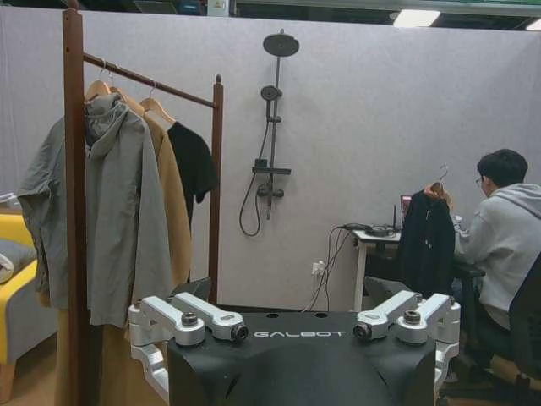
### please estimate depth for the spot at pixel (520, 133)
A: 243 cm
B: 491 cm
A

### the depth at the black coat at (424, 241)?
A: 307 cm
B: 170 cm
B

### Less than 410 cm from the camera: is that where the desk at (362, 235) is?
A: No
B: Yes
B

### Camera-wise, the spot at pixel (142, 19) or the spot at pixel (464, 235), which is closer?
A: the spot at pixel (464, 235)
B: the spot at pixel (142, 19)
A

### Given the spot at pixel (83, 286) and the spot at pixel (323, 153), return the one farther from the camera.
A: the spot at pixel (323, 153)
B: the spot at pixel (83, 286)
A

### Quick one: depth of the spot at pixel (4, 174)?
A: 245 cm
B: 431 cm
A

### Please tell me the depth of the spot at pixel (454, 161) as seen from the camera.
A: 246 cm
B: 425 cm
A

